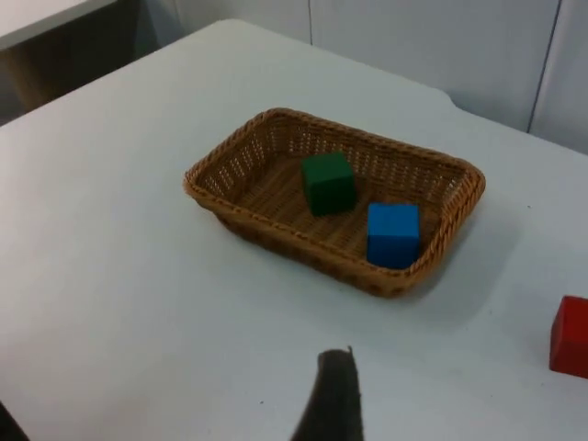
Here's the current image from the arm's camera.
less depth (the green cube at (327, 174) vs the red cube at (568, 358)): red cube
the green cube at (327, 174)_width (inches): 2.2
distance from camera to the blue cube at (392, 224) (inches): 21.6
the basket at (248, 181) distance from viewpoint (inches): 27.2
